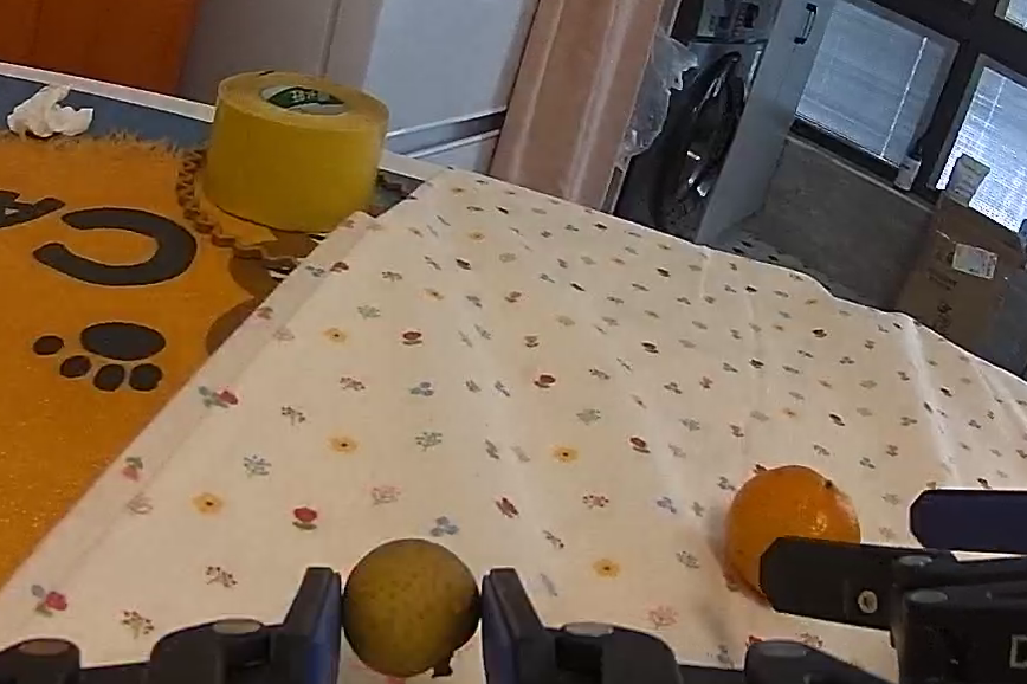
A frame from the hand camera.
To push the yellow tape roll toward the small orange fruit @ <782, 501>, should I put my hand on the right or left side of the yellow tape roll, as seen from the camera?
left

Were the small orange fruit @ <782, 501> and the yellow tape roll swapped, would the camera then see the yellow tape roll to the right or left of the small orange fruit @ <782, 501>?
right

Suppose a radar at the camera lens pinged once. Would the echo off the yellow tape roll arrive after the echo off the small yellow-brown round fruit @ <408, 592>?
yes

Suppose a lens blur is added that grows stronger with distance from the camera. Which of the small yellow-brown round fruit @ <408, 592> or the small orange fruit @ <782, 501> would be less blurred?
the small yellow-brown round fruit

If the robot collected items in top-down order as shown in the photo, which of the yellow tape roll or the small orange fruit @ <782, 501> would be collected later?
the small orange fruit

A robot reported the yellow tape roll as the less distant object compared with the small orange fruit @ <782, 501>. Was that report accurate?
no

